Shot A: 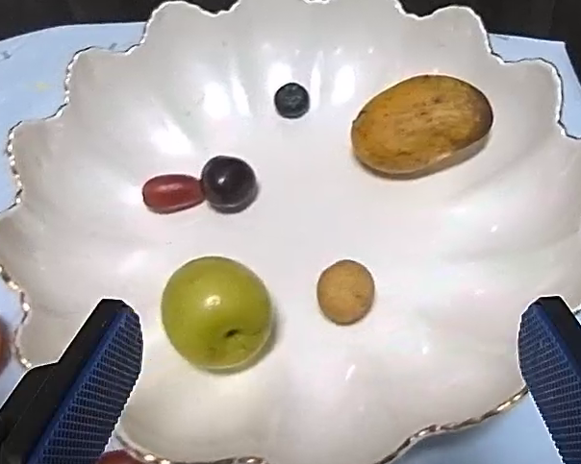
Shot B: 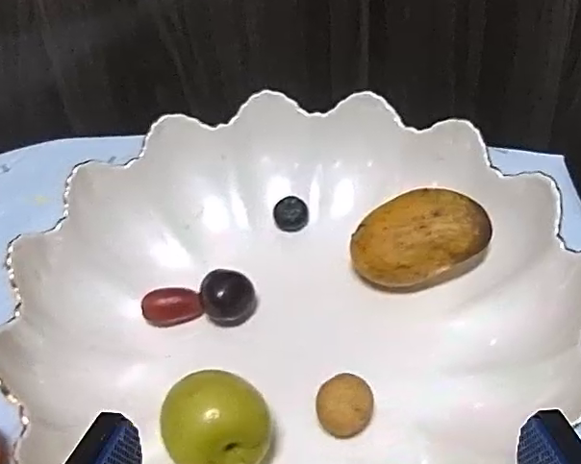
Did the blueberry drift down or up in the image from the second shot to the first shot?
up
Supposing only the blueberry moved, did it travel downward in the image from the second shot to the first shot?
no
